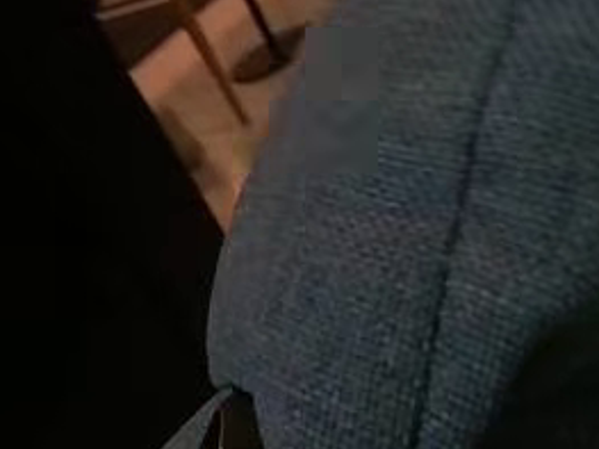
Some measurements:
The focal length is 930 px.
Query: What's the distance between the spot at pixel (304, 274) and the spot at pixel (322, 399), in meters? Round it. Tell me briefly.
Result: 0.01m or so.
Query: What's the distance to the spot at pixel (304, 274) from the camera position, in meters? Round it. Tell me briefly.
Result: Approximately 0.08m.
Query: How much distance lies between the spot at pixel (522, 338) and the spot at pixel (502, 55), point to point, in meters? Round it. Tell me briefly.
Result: About 0.02m, straight-line.
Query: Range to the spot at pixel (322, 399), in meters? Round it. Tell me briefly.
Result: About 0.07m.
